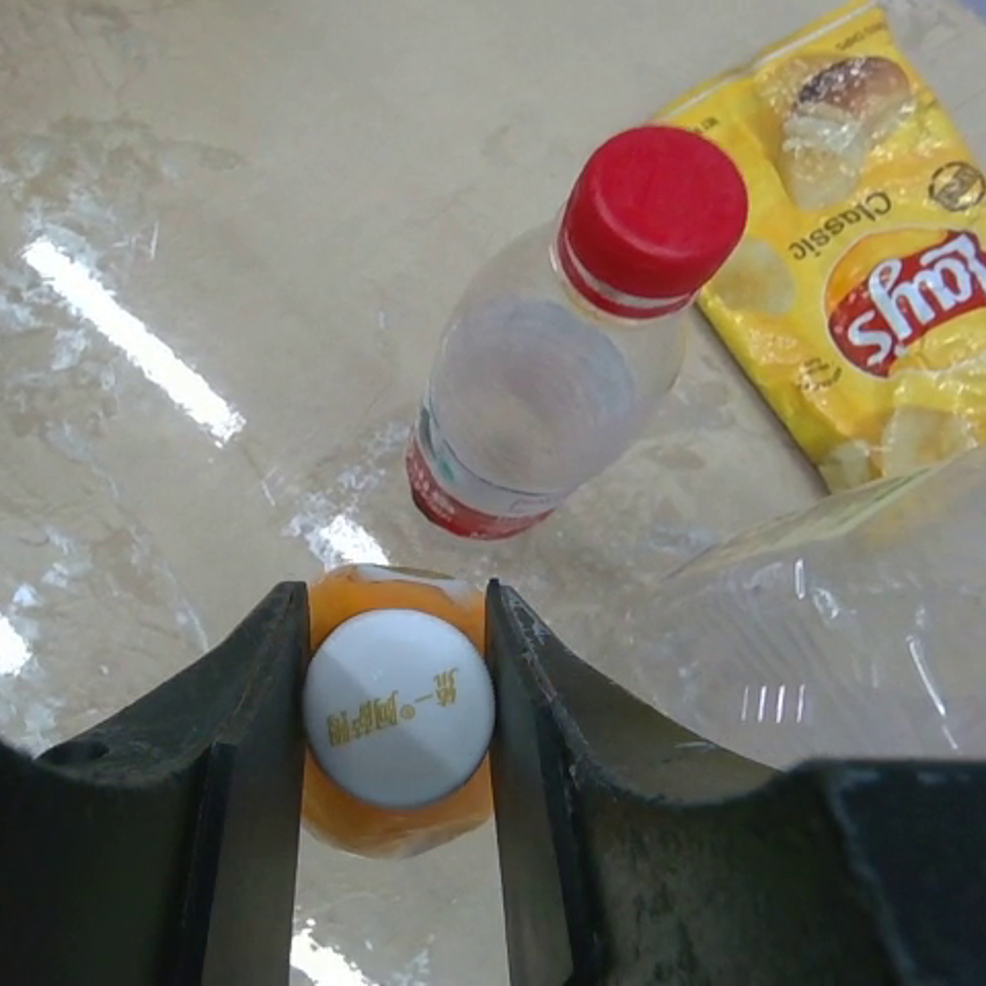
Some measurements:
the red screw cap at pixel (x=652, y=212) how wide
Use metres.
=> ~0.030 metres
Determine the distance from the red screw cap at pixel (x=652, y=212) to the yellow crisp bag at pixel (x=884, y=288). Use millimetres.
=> ~298 millimetres
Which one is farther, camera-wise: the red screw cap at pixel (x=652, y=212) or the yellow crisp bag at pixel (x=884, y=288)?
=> the yellow crisp bag
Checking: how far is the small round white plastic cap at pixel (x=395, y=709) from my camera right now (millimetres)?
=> ~121 millimetres
